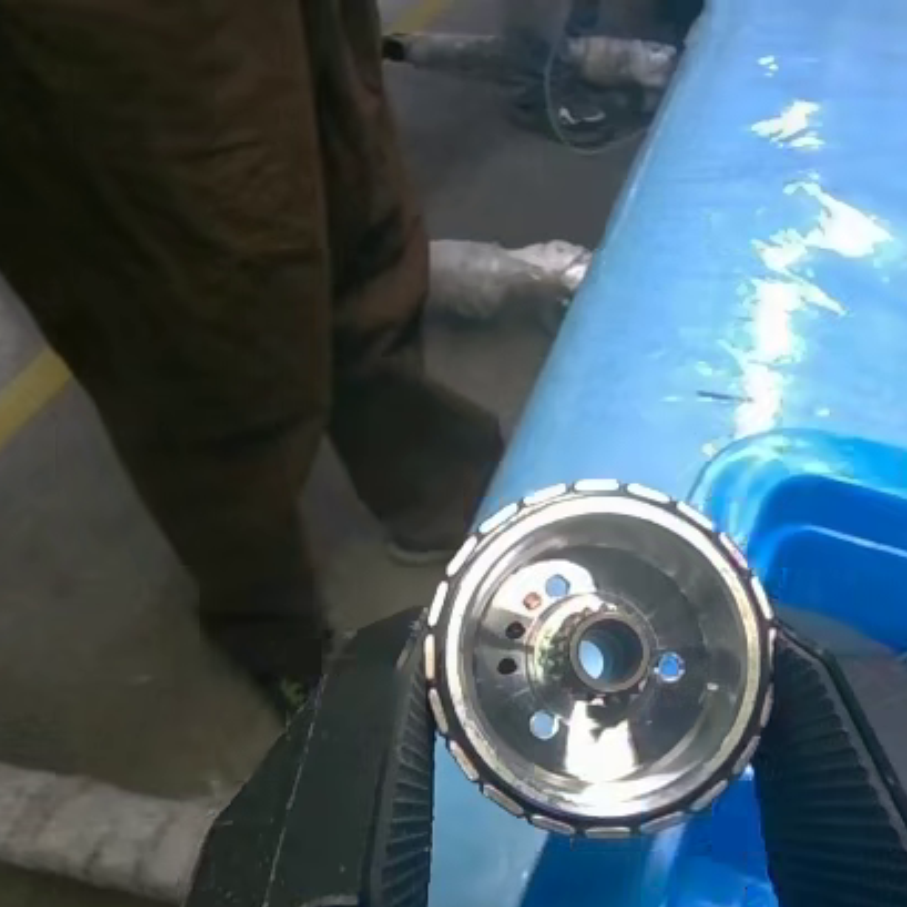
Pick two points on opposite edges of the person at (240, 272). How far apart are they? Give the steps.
Physical size ≈ 32.5 cm
Edge pixels: (66, 361), (410, 186)
Size in the image = sqrt((410 - 66)^2 + (361 - 186)^2) = 386 px
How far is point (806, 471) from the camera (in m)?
0.155
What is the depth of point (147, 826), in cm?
78.8
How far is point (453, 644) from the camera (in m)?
0.091
